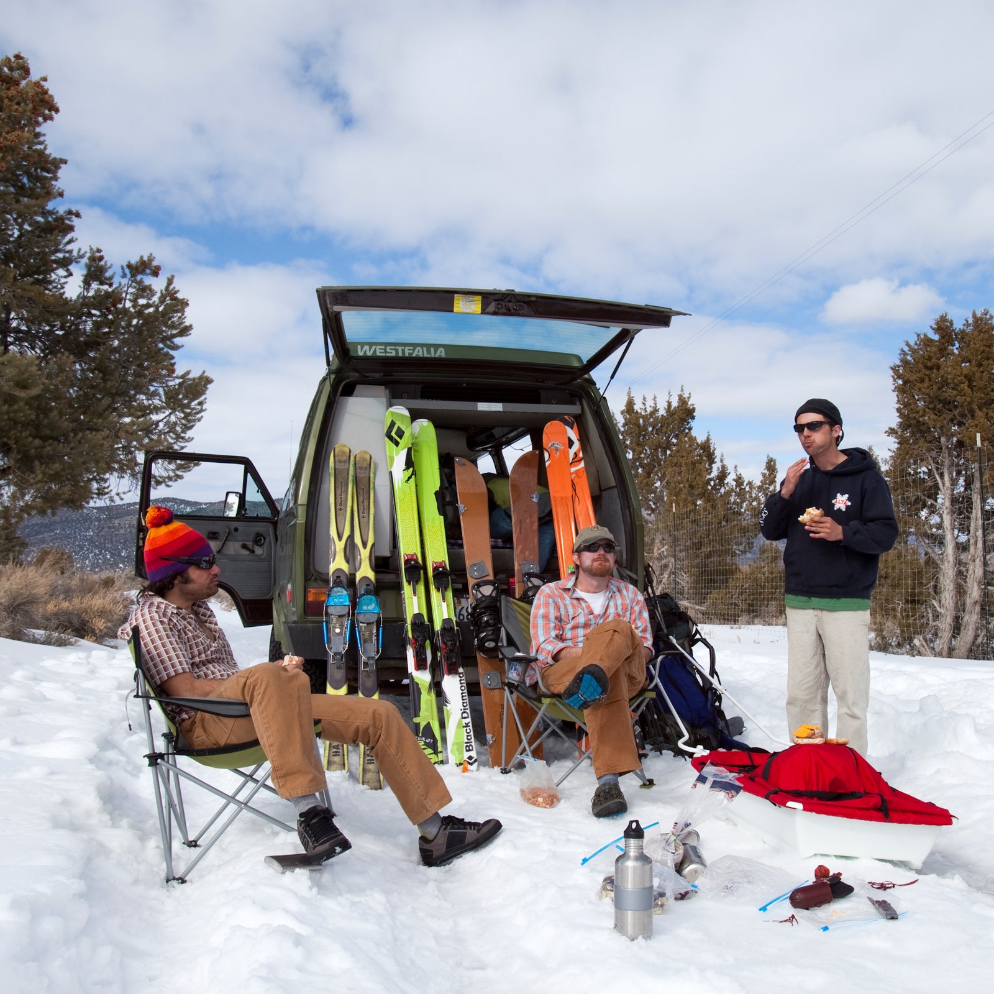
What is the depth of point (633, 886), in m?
1.956
